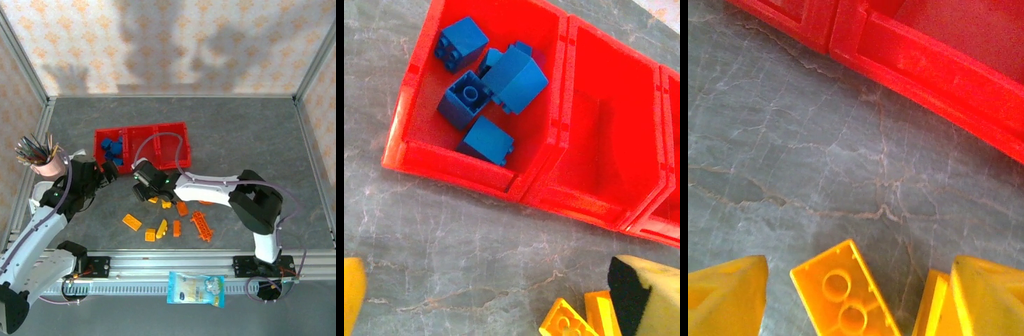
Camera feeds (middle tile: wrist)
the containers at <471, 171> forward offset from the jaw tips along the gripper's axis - 5.2 inches
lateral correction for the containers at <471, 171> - Left
